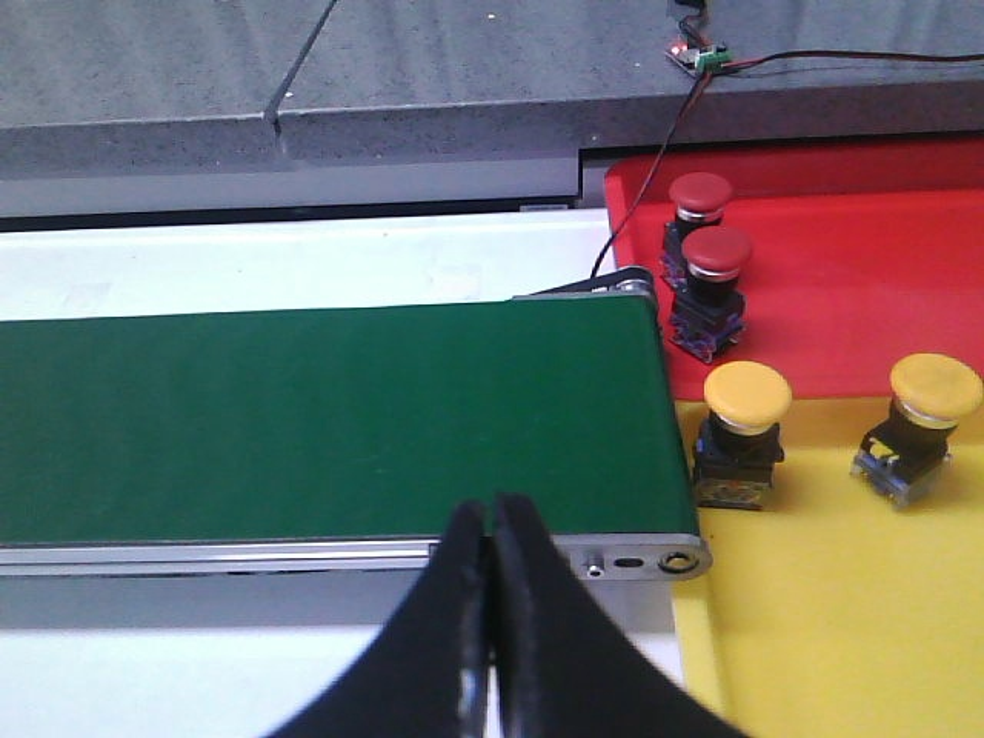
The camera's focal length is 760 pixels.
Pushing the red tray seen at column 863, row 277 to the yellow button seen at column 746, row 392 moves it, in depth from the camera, closer
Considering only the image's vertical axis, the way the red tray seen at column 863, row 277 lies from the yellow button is up.
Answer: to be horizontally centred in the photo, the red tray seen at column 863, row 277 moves left.
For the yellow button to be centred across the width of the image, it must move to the left.
